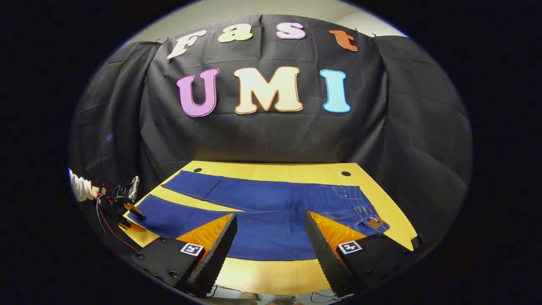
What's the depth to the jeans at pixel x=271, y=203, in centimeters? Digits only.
45.2
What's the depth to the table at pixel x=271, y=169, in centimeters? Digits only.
73.4
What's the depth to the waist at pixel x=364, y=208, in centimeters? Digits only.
37.1
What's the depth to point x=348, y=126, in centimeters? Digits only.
72.9
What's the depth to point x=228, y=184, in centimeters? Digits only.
57.5
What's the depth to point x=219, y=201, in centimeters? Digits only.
45.8
